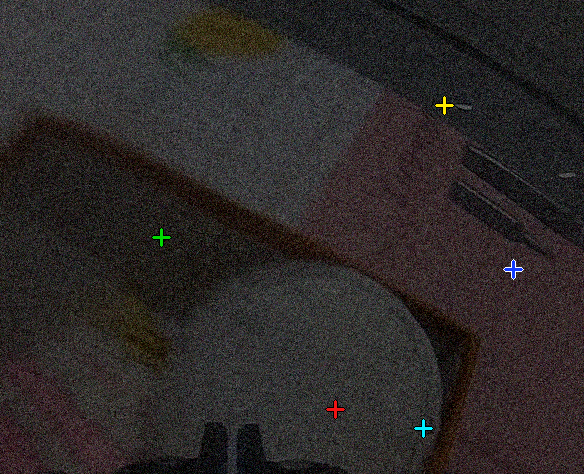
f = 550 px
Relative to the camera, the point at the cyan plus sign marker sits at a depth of 164 millimetres.
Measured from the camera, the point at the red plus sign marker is 165 millimetres away.
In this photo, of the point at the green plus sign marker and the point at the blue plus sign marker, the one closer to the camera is the point at the green plus sign marker.
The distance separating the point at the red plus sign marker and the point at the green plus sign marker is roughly 125 millimetres.
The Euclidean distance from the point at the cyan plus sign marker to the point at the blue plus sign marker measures 260 millimetres.
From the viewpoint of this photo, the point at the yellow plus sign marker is 1153 millimetres away.
